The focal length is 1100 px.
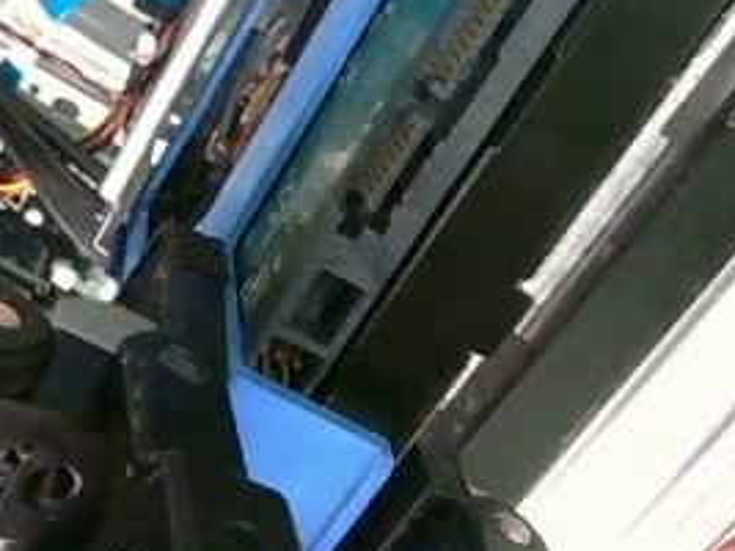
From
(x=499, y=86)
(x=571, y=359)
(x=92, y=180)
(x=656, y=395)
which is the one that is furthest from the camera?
(x=656, y=395)

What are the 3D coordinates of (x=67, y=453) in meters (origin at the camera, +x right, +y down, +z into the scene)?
(-0.029, 0.017, 0.104)

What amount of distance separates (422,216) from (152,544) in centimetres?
5.6

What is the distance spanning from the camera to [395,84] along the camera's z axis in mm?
128

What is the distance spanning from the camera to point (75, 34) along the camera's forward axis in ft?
0.945

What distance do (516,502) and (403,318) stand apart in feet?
0.354

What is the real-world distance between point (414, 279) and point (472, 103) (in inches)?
0.80

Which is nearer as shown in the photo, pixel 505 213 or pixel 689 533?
pixel 505 213

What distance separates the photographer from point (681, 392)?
428mm

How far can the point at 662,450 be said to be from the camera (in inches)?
17.22

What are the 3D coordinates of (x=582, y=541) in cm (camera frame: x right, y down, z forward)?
(8.6, 10.8, 45.0)

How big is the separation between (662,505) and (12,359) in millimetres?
386

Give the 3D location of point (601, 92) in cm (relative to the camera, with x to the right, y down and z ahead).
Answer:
(2.4, -1.9, 12.3)

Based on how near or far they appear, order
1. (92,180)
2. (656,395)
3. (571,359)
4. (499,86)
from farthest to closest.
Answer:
(656,395) > (92,180) > (571,359) > (499,86)

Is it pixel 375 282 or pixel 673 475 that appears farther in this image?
pixel 673 475

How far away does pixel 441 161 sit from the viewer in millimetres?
126

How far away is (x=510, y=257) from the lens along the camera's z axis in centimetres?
12.8

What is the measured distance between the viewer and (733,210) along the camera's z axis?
0.683ft

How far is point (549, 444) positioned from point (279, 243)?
102 millimetres

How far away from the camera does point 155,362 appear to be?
11.2 cm

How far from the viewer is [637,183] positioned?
211 millimetres

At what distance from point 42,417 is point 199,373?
1.7 cm

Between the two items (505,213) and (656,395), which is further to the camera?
(656,395)
